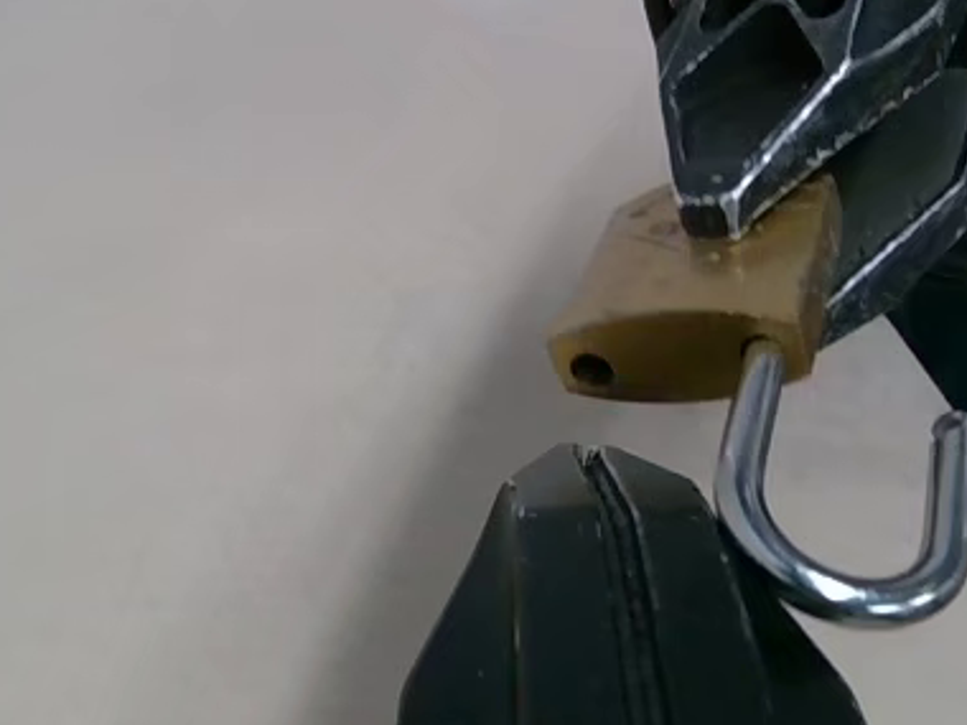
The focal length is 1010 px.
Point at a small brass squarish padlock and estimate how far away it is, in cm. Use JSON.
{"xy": [698, 309], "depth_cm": 8.2}
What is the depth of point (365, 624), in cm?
22.4
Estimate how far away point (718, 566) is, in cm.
7.1
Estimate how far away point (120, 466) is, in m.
0.25
